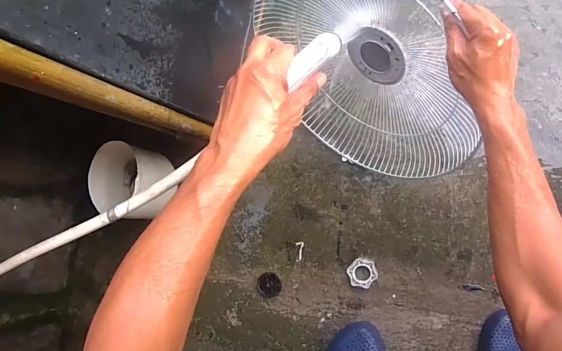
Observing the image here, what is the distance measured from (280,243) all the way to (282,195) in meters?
0.09

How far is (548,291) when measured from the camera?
0.897 ft

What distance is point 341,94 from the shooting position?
2.207 ft

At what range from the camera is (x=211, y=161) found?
1.030 ft

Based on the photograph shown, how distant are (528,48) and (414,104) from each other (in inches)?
11.48

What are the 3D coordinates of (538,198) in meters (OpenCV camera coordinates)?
(0.251, 0.023, 0.298)

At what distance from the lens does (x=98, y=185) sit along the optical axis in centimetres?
70.0

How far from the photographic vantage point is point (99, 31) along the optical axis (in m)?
0.36

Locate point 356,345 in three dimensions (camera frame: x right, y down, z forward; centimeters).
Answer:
(12.5, 30.8, 60.4)

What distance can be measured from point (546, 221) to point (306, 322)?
0.51 m

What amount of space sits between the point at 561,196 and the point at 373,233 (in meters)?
0.39

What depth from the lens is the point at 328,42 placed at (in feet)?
1.17

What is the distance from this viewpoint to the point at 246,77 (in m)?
0.33

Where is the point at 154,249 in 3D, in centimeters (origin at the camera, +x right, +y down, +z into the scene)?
(-10.2, 5.7, 27.7)

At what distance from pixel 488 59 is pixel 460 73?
3.6cm

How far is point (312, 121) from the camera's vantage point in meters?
0.72

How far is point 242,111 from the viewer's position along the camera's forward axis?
324mm
